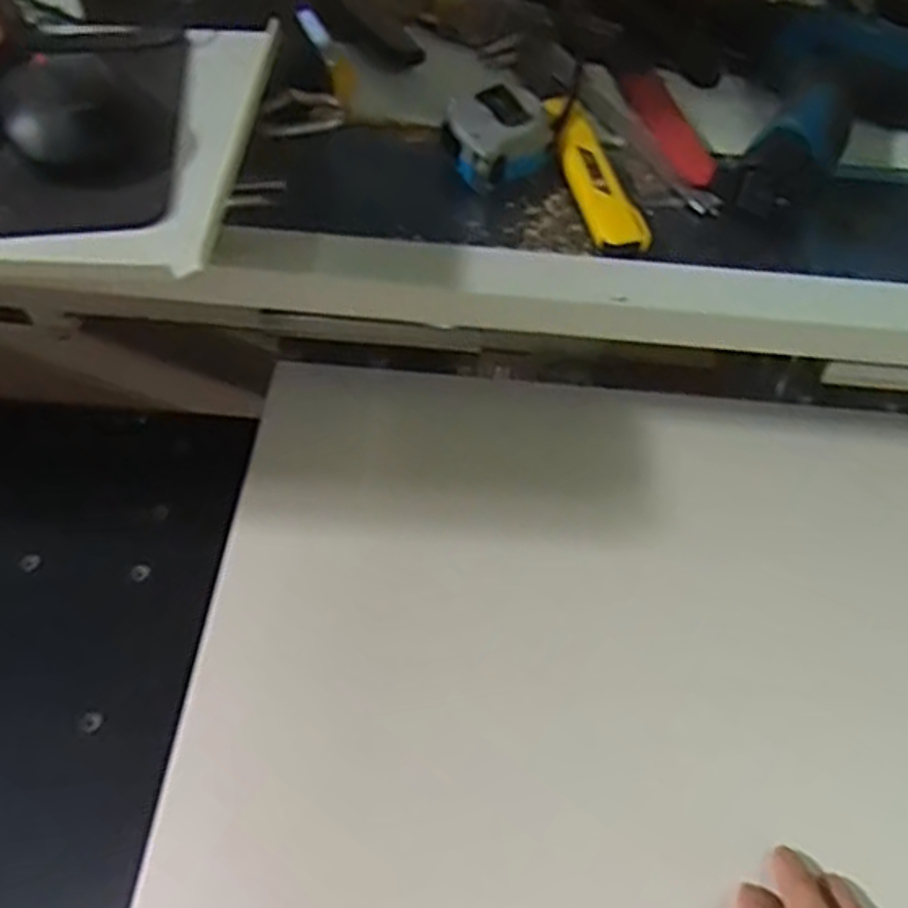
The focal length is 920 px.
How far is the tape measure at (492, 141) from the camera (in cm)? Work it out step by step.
Opposite edges: (453, 152), (547, 113)
Real span ≈ 6.5 cm
Apparent span = √((547 - 453)² + (152 - 113)²) = 102 px
Depth = focal length · real span / apparent span = 920 · 6.5 / 102 = 58.6 cm
